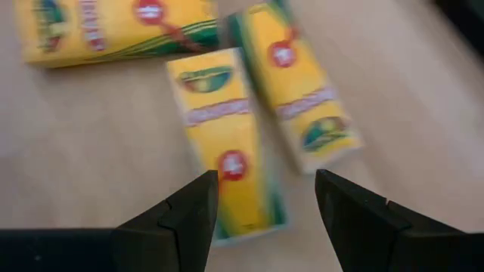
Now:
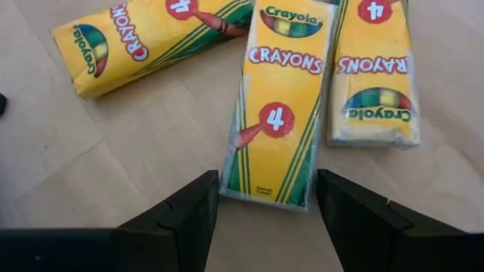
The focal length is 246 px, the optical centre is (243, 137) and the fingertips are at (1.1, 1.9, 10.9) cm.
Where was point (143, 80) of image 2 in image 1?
[99, 65]
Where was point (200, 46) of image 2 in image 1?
[161, 52]
